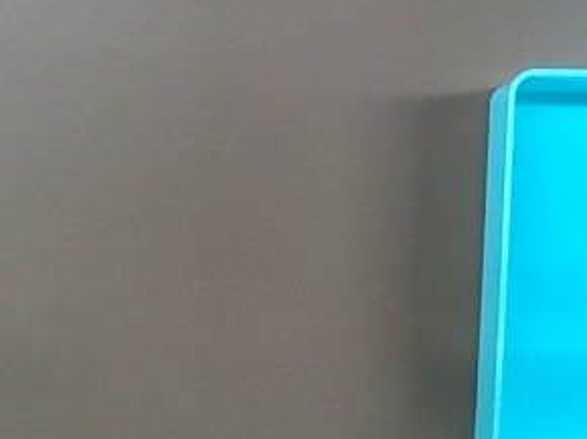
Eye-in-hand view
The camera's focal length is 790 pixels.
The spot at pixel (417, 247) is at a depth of 56 cm.
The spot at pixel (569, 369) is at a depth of 57 cm.
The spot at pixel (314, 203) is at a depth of 56 cm.
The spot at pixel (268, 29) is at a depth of 54 cm.
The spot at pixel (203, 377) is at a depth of 59 cm.
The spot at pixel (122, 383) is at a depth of 59 cm.
